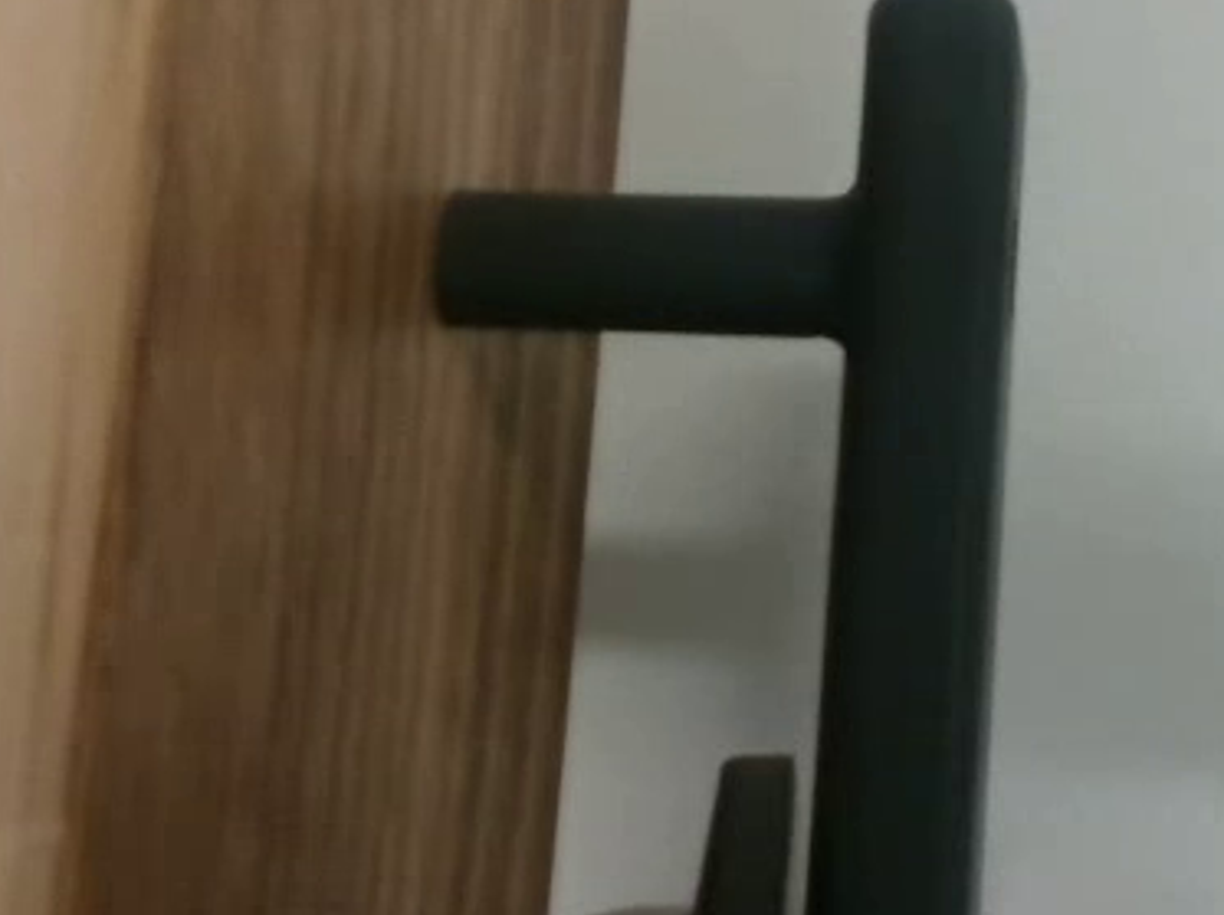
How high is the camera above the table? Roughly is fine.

249 millimeters

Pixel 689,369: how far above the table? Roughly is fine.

0 millimeters

